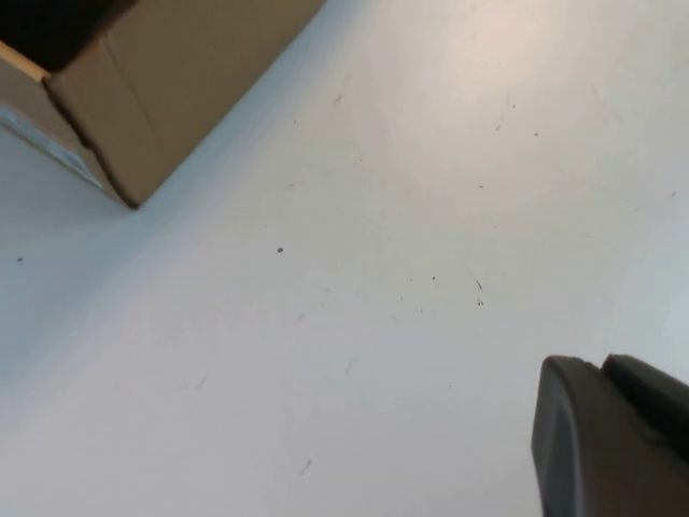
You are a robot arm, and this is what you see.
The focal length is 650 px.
Pick the nearer of the spot at pixel [315, 120] and the box near [163, 87]. Answer: It's the box near [163, 87].
please estimate depth for the spot at pixel [115, 51]
Answer in metres. Answer: Around 0.324 metres.
How far into the scene is the spot at pixel [384, 44], counting from the camera? Answer in metres. Answer: Looks like 0.457 metres.
Is it the case that the spot at pixel [393, 458] lies farther from the camera than the spot at pixel [434, 69]? Return a boolean. Answer: False
How much distance separates the camera from the spot at pixel [373, 170]? Answer in metres. Answer: Somewhere near 0.421 metres.
